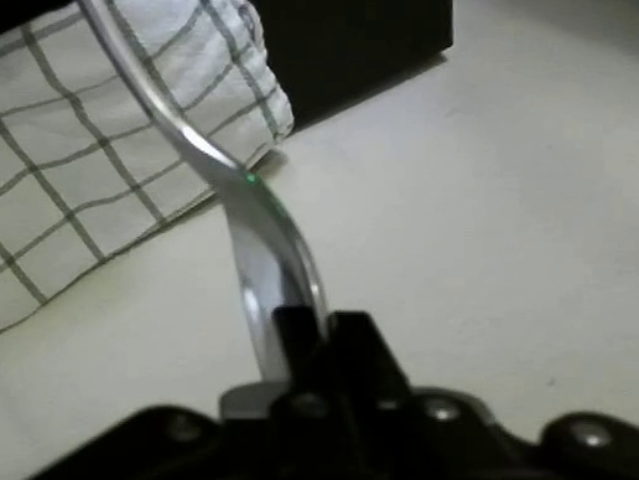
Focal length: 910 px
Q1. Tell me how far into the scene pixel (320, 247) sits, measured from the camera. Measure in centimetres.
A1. I'd estimate 47.9cm.

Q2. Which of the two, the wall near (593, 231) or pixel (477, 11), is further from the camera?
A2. Pixel (477, 11) sits farther back.

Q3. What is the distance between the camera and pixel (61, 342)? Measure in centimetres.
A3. Looks like 45.5cm.

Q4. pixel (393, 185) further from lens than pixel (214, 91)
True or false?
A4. true

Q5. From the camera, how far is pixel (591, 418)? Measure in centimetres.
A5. Depth: 13.1cm.

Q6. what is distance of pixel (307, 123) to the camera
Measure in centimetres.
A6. It's roughly 53.0cm from the lens.

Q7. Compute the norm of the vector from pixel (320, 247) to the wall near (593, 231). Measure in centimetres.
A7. About 13.0cm apart.

